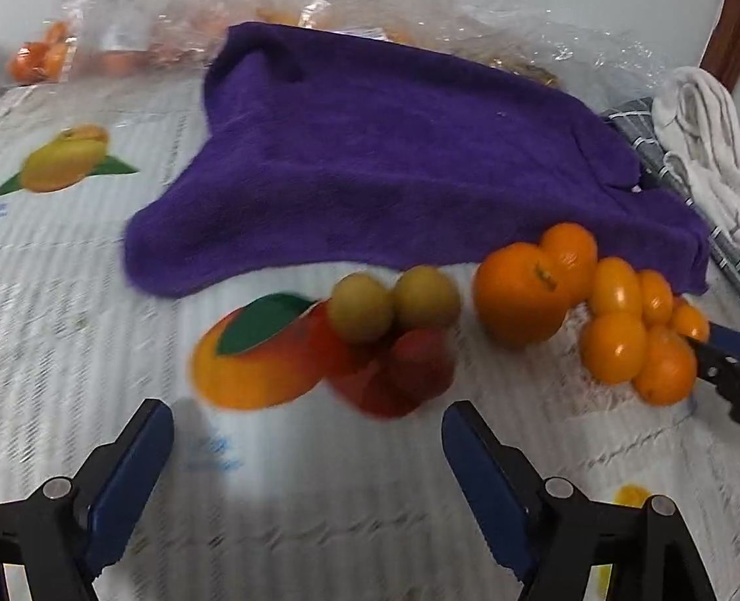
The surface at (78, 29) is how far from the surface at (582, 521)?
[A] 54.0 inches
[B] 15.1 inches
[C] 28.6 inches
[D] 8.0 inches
B
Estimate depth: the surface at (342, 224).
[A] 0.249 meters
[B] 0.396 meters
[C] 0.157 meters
C
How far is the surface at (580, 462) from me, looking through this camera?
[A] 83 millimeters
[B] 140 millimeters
B
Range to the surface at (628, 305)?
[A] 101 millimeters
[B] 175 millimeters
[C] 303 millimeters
B
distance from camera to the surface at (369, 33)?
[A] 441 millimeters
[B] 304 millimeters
B
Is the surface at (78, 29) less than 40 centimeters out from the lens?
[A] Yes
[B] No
A
